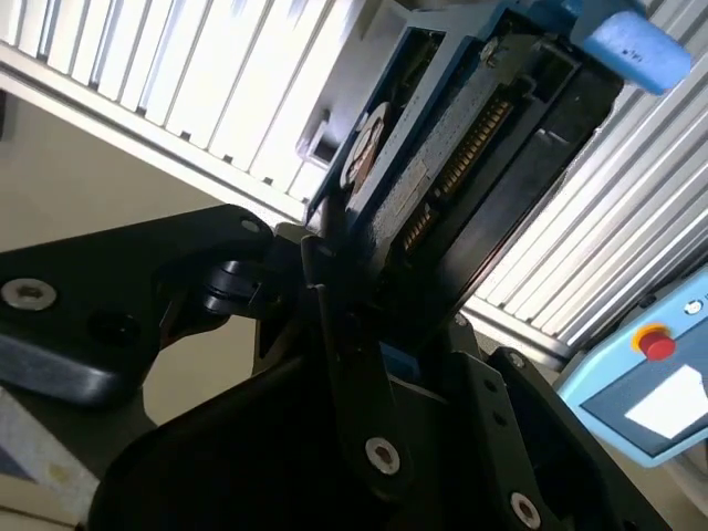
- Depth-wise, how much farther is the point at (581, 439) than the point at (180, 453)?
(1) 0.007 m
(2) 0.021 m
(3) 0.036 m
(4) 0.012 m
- 3
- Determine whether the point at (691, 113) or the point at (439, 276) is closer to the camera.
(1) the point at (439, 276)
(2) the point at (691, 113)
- 1
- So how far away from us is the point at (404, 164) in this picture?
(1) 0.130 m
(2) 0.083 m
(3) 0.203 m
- 1
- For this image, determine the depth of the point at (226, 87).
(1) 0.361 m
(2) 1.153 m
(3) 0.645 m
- 1
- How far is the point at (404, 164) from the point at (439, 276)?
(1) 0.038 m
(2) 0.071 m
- 1
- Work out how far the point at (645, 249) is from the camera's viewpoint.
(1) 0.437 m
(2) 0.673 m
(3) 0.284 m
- 1
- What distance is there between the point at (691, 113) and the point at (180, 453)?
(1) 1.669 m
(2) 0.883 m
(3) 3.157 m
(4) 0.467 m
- 4
